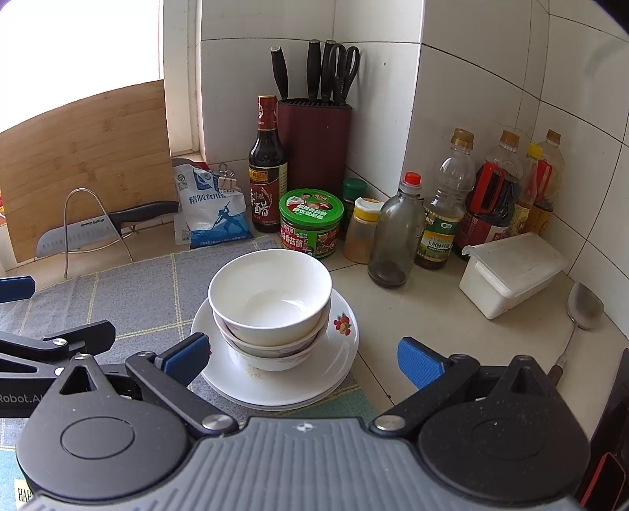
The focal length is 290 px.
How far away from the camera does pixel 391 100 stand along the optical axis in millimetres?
374

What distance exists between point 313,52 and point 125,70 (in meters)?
0.431

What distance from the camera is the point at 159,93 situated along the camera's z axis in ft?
1.288

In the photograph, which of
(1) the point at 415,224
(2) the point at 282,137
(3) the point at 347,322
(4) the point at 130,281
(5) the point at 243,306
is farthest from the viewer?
(2) the point at 282,137

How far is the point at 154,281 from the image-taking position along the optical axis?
40.9 cm

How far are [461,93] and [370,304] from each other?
36.3 cm

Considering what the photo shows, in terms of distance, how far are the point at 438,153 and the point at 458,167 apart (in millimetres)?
39

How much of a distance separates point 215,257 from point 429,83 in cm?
42.6

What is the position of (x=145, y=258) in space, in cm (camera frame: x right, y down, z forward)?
(-27.5, -2.0, 45.3)

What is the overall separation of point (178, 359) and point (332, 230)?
0.377 metres

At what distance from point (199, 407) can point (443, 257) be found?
0.472 metres

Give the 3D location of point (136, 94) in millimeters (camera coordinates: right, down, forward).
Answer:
(-288, -301, 373)

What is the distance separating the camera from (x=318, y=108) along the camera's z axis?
0.430m

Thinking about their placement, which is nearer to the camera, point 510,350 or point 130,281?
point 510,350

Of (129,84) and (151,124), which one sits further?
(129,84)

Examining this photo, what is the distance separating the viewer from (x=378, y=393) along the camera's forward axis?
29.1cm

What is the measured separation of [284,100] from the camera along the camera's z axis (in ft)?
1.506

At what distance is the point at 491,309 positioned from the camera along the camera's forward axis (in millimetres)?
368

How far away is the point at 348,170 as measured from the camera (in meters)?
0.531

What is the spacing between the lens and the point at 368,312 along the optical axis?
389mm

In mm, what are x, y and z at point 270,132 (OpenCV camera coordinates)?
(-55, -222, 433)

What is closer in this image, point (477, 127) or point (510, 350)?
point (510, 350)

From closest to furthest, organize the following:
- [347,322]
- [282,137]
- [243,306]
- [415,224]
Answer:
[243,306], [347,322], [415,224], [282,137]
